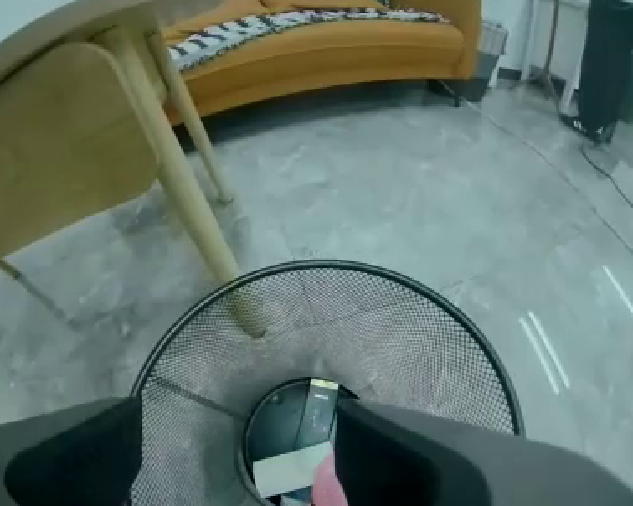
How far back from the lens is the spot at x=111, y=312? 16.8 in
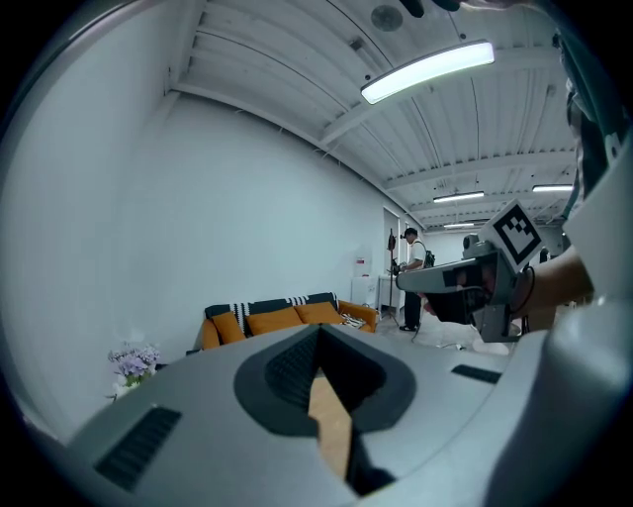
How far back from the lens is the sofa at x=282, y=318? 52.4 in
